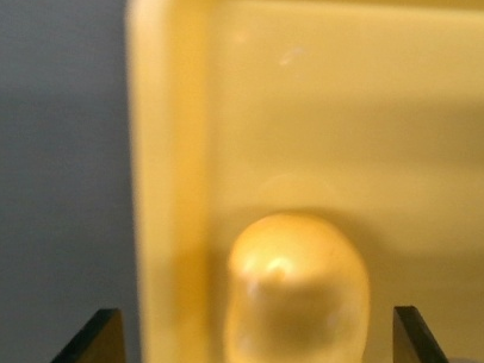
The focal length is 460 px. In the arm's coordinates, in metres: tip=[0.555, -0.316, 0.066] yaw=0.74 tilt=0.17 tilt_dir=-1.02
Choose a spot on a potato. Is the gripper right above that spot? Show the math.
Potato: pixel (297, 314)
Spot straight below the gripper: (264, 304)
Offset right in the image ≈ 0.013 m
Offset up in the image ≈ -0.004 m
Image right, in the arm's axes = (cos(yaw), sin(yaw)) = (cos(0.74), sin(0.74)) = (0.738, 0.674)
Image up, in the arm's axes = (-sin(yaw), cos(yaw)) = (-0.674, 0.738)
Move = offset right * image right + offset up * image up = 0.013 * (0.738, 0.674) + (-0.004) * (-0.674, 0.738) = (0.012, 0.006) m
Target = tip + move = (0.555, -0.316) + (0.012, 0.006) = (0.567, -0.310) m
Length of the move = sqrt(0.012^2 + 0.006^2) = 0.013 m
Lined up (within 0.02 m)? 0.013 < 0.02, so yes
